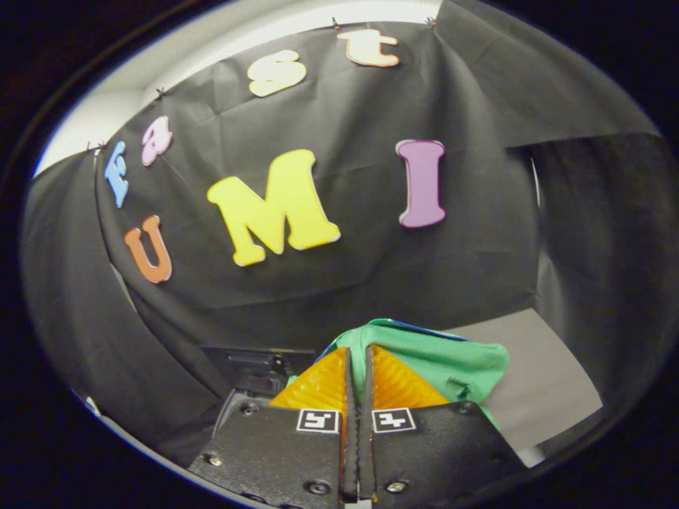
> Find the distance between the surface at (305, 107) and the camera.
514 mm
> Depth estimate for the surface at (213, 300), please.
776 mm
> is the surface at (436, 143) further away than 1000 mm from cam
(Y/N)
N
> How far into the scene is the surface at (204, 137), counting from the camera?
564 mm
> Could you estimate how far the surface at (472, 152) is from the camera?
501 mm
